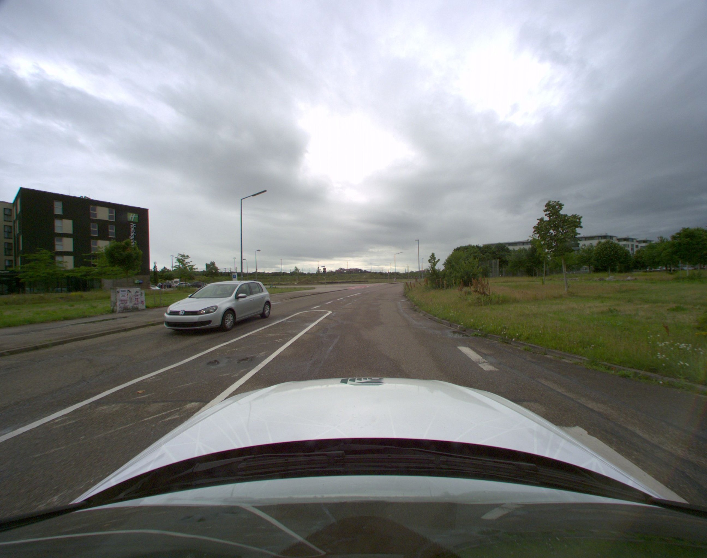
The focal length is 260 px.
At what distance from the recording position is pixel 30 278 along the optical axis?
116 ft

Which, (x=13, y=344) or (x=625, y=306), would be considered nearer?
(x=13, y=344)

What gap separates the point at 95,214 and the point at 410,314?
62.1 meters

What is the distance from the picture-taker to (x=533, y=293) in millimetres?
13627

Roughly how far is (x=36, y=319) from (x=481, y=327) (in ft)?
48.0

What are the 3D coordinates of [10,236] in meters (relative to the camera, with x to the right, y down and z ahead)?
(-61.97, -7.13, 47.09)

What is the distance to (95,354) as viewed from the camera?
5.29 metres

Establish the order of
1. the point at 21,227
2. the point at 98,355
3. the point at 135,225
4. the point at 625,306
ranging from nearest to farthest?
the point at 98,355
the point at 625,306
the point at 21,227
the point at 135,225

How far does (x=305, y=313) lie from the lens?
1112 centimetres

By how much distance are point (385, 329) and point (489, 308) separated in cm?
494

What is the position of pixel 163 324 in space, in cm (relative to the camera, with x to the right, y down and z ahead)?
(-647, 154, 876)

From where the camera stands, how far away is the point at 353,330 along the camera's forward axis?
7.37m

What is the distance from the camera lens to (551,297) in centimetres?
1299

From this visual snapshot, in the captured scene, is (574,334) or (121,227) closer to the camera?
(574,334)

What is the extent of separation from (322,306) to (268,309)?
12.7 feet

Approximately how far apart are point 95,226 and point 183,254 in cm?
2258

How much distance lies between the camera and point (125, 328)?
803cm

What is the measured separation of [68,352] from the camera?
18.0ft

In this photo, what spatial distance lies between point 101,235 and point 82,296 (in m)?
35.2

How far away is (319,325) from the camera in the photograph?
8151 mm

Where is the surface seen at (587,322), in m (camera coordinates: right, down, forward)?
(5.97, 1.16, 6.90)

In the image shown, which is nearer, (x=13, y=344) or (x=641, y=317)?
(x=13, y=344)

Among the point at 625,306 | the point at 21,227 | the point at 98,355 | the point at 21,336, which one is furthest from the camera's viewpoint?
the point at 21,227
